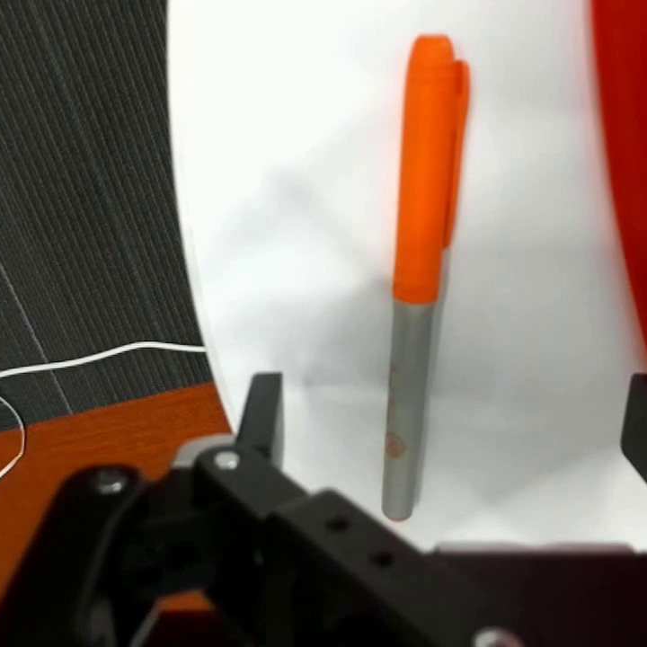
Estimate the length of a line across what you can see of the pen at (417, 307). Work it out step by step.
Physical size ≈ 14.9 cm
Edge pixels: (399, 521), (441, 35)
Size in pixels = √((441 − 399)² + (521 − 35)²) = 488 px
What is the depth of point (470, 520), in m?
0.225
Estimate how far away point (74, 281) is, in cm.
96.7
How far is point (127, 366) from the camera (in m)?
1.024
